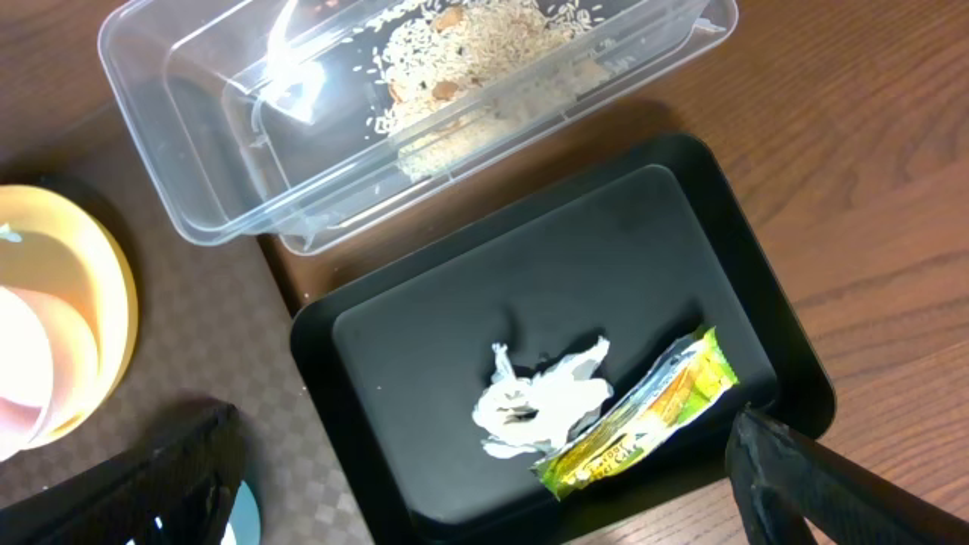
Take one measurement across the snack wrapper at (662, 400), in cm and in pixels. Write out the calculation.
Physical size ≈ 13.3 cm
Opposite edges: (554, 494), (721, 350)
Size in the image = √((721 - 554)² + (494 - 350)²) = 221 px
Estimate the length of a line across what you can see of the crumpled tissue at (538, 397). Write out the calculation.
Physical size ≈ 8.3 cm
Opposite edges: (477, 403), (612, 391)
Size in the image = √((612 - 477)² + (403 - 391)²) = 136 px
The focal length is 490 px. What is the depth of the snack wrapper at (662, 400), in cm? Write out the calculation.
Depth = focal length · physical size / size in the image = 490 · 13.3 / 221 = 29.5 cm
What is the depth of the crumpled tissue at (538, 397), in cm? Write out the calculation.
Depth = focal length · physical size / size in the image = 490 · 8.3 / 136 = 29.9 cm
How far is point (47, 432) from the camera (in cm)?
34.3
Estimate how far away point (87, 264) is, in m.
0.35
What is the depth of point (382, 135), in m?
0.33
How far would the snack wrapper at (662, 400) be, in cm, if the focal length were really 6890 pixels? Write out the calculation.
Depth = focal length · physical size / size in the image = 6890 · 13.3 / 221 = 414.6 cm
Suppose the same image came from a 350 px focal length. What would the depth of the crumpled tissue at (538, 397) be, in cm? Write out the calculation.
Depth = focal length · physical size / size in the image = 350 · 8.3 / 136 = 21.4 cm
